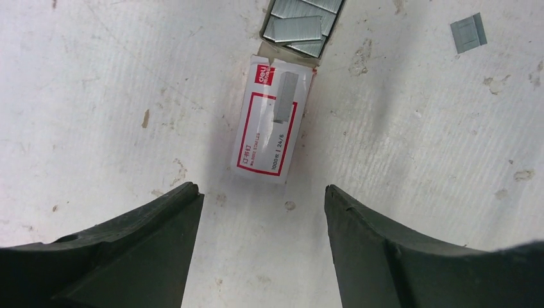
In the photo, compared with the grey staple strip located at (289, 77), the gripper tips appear lower.
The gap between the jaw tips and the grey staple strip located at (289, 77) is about 0.062 m.
